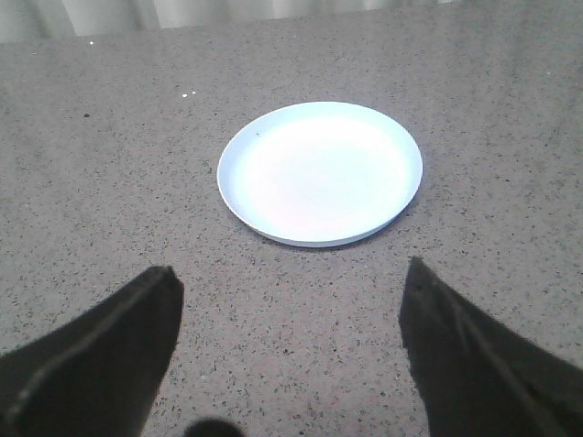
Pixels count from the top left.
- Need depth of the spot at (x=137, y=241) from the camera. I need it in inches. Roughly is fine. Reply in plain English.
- In camera coordinates, the spot at (x=137, y=241) has a depth of 15 inches.
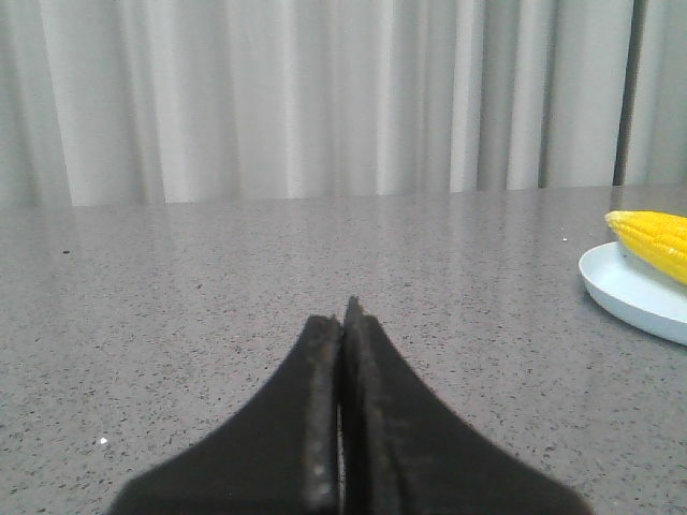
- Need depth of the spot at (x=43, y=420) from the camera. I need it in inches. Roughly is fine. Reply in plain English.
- In camera coordinates, the spot at (x=43, y=420) has a depth of 11 inches.
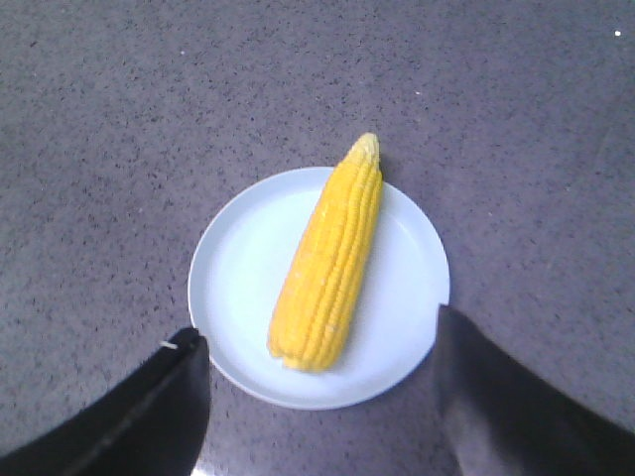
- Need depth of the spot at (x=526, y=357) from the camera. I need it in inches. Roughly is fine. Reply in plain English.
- In camera coordinates, the spot at (x=526, y=357) has a depth of 13 inches.
